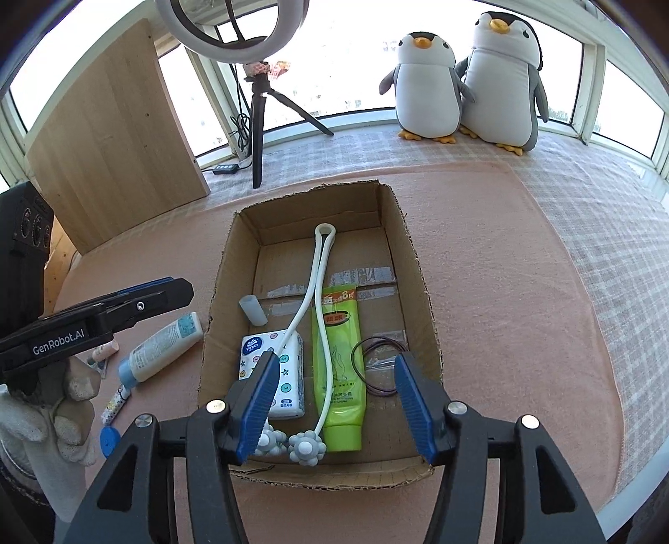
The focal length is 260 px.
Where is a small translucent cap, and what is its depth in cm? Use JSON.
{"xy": [253, 310], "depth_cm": 23.5}
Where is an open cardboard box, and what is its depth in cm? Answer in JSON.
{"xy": [414, 269], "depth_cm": 19.4}
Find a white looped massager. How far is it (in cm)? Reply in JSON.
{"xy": [318, 293], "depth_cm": 23.5}
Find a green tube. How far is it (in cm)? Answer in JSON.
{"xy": [339, 356], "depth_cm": 20.6}
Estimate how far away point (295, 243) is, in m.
0.300
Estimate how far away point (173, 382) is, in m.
0.241
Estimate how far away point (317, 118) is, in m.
0.462
